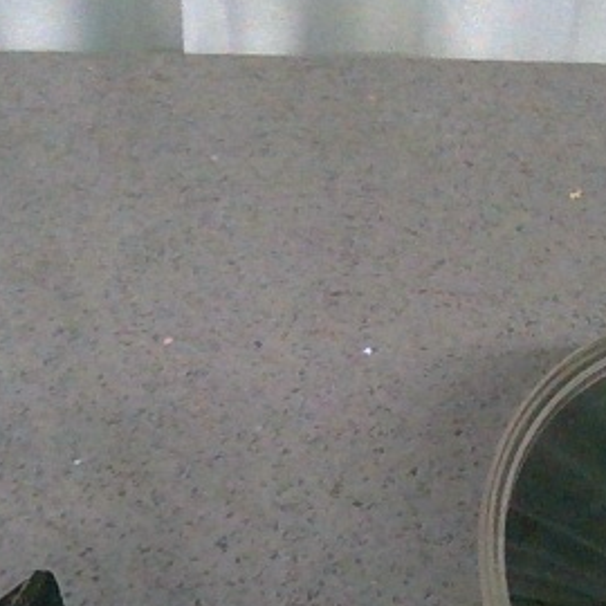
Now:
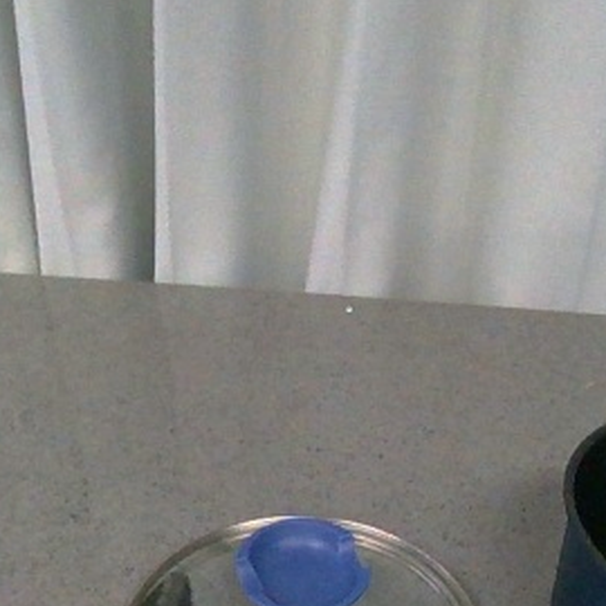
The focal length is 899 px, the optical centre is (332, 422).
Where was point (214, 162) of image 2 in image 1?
out of view
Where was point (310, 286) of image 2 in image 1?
[189, 41]
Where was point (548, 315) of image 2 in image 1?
[527, 69]
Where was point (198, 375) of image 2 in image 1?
[15, 209]
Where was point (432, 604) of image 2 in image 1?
out of view
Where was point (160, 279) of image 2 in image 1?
out of view
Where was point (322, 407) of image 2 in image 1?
[182, 255]
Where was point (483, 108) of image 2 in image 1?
out of view
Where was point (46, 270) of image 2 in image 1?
out of view
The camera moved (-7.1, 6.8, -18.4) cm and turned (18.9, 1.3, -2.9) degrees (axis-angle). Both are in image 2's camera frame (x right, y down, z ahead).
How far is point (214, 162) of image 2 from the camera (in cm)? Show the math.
In image 1: out of view, so can't triangulate
Depth ≈ 69.6 cm
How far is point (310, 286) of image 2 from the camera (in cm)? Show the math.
In image 1: (189, 41)
Lens distortion: small
Corrected for the turn = (189, 41) rotated by (-18.9, -1.3, 2.9) degrees = (191, 351)
Parallax in x = 191 − 310 = -119 px
Pixels from centre = 191 − 332 = -141 px
Depth = (focal length × move right − pixels from centre × move ahead) ÷ parallax = (899 × (-7.1) − (-141) × (-18.4)) ÷ (-119) = (-6382.9 − 2594.4) ÷ (-119) = -8977.3 ÷ (-119) = 75.4 cm
